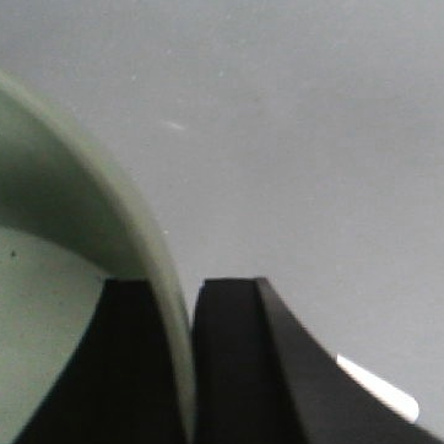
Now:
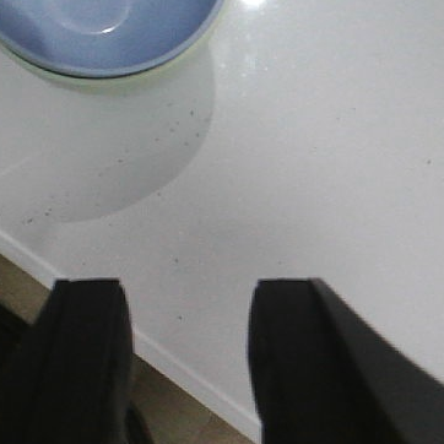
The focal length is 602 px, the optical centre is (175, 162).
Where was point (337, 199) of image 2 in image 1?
out of view
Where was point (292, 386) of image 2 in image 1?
on the gripper
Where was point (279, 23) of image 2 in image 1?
[290, 252]
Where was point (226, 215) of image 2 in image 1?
out of view
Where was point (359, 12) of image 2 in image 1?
[428, 213]
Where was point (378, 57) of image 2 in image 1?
out of view
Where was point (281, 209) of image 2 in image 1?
out of view
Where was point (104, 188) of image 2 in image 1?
out of view
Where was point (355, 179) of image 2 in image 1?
out of view
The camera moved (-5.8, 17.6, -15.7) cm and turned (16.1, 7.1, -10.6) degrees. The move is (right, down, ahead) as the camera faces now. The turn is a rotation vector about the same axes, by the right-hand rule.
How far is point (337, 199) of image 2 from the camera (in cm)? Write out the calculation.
Same point in image 1: out of view, so can't triangulate
Depth by eye ~ 32.5 cm
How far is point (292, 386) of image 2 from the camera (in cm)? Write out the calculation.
Same point in image 1: it moves with the camera, so can't triangulate
Depth by eye ~ 8.7 cm
